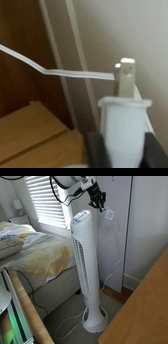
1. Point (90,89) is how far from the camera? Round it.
Approximately 1.12 meters
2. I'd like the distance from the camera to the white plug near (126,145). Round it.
Approximately 0.15 meters
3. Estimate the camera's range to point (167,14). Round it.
Approximately 0.68 meters
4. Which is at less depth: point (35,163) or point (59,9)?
Point (35,163)
